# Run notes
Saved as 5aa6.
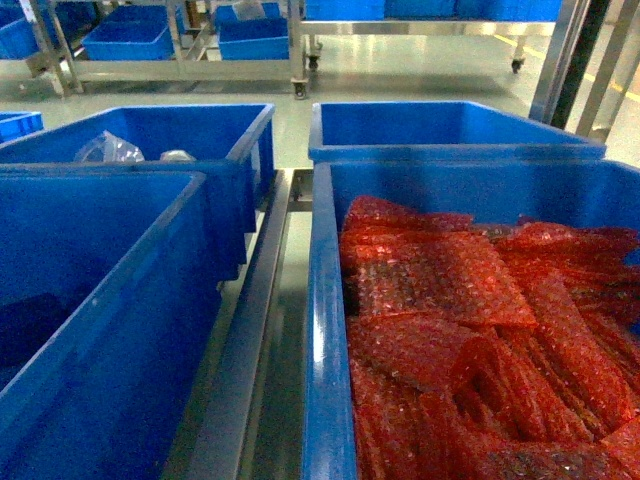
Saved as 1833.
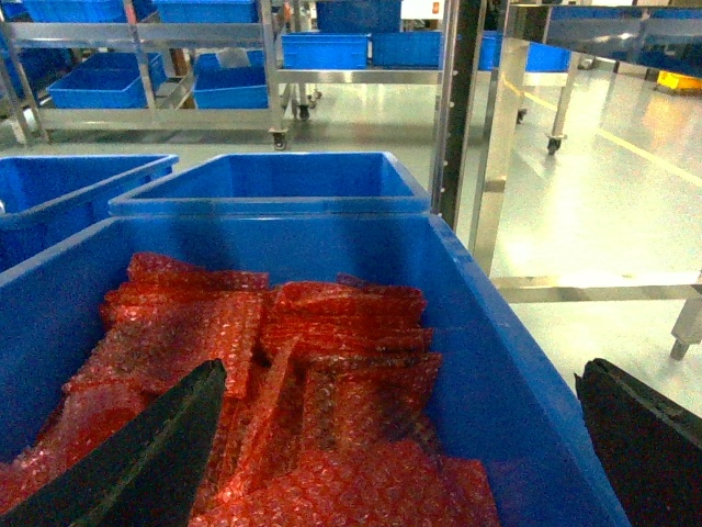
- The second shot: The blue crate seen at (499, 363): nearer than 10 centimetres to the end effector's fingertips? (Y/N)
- N
